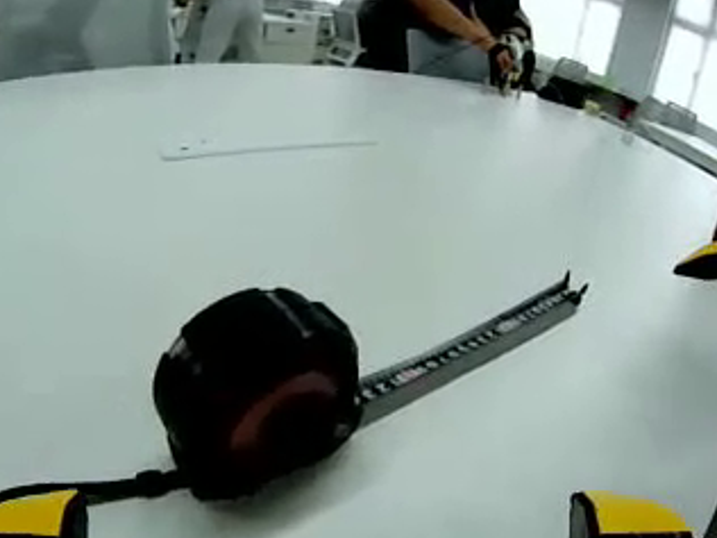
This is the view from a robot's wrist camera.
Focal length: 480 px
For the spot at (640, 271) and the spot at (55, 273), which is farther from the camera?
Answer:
spot at (640, 271)
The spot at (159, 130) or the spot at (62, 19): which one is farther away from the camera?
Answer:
spot at (62, 19)
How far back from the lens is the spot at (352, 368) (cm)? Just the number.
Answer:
19.7
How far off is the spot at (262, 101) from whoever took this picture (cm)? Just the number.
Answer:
79.9
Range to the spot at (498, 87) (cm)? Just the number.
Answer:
160.0
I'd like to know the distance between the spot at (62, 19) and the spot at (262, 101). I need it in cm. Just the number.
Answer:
58.3
